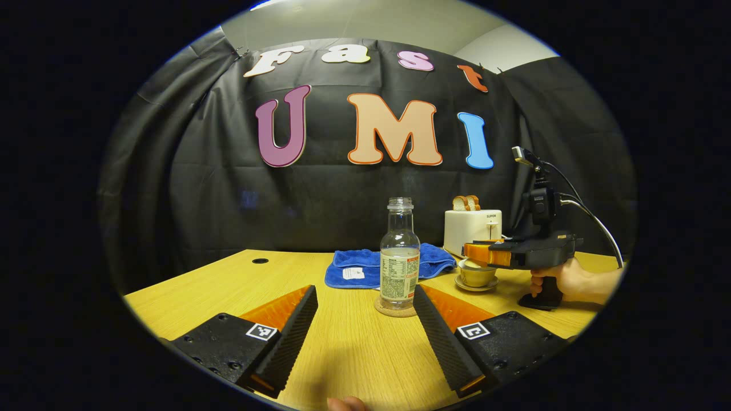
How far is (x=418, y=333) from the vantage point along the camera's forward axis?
0.616 feet

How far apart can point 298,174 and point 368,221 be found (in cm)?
29.6

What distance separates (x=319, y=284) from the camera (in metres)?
0.367

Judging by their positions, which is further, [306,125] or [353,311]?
[306,125]

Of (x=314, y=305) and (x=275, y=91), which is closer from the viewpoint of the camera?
(x=314, y=305)

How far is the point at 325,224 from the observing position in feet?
1.997

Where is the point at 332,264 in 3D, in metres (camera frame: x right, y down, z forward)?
(-0.090, 0.178, 0.483)

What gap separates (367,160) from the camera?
569mm

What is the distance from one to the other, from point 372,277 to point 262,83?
36.19 inches

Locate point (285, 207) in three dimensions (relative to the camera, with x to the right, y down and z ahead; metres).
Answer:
(-0.275, -0.002, 0.588)

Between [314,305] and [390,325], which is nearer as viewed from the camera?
[314,305]

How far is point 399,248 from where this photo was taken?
0.248 m

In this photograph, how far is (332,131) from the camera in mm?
556

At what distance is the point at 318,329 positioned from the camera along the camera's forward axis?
203 mm

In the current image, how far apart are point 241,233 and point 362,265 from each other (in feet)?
1.565

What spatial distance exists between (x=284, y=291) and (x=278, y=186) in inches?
15.73

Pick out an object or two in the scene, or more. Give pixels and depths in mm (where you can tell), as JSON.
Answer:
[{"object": "round cork coaster", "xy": [394, 309], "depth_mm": 253}, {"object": "wooden table", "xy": [228, 285], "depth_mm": 301}, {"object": "pale teacup", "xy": [477, 275], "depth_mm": 265}, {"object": "clear water bottle", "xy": [400, 254]}]

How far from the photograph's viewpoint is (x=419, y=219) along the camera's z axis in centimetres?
61.9
